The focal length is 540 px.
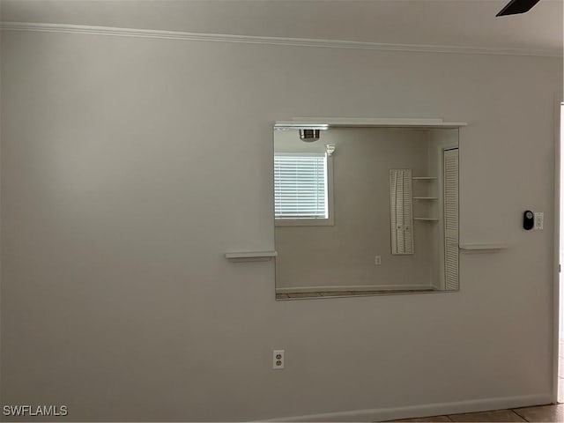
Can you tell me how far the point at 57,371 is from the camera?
9.16 feet

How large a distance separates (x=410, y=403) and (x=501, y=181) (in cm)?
146

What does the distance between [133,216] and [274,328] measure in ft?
3.26

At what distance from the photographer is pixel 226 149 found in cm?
295

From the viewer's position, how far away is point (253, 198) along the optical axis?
9.81 feet

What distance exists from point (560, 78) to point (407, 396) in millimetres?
2175

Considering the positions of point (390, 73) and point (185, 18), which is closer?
point (185, 18)

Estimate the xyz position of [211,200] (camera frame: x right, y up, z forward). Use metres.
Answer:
(-0.39, 0.06, 2.94)

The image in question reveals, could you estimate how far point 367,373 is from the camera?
315 centimetres

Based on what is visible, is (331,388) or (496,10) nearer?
(496,10)

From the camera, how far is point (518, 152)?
333cm

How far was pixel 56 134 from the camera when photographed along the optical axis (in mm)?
2754

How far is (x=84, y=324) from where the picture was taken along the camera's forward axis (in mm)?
2816

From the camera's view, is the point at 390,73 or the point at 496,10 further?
the point at 390,73

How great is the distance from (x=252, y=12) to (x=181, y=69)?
21.3 inches

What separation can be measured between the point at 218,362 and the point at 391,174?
1.46 m

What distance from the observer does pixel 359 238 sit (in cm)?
314

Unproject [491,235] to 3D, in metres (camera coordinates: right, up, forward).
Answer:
(1.29, -0.15, 3.32)

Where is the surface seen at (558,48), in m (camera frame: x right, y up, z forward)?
(1.68, 0.99, 3.28)

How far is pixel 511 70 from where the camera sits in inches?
130

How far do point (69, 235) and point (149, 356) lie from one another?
77 cm
